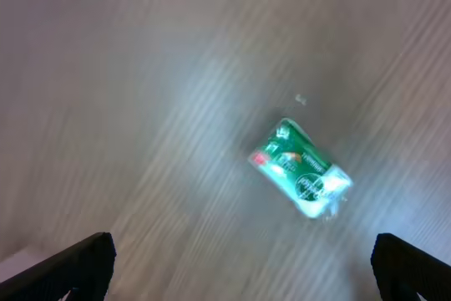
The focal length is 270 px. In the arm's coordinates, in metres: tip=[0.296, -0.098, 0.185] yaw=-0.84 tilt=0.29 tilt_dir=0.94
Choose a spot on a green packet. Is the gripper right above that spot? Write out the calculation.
Green packet: at (311, 179)
Going straight down, the gripper lands at: (250, 159)
Error right in the picture ~ 0.058 m
Error up in the picture ~ -0.017 m
Picture right, in the arm's axes = (cos(yaw), sin(yaw)) = (cos(-0.84), sin(-0.84)) = (0.667, -0.745)
Picture up, in the arm's axes = (-sin(yaw), cos(yaw)) = (0.745, 0.667)
Move = error right * picture right + error up * picture up = 0.058 * (0.667, -0.745) + (-0.017) * (0.745, 0.667) = (0.026, -0.055) m
Target = tip + move = (0.296, -0.098) + (0.026, -0.055) = (0.322, -0.153) m
Length of the move = sqrt(0.026**2 + (-0.055)**2) = 0.061 m
Lined up (within 0.02 m)? 0.061 >= 0.02, so no
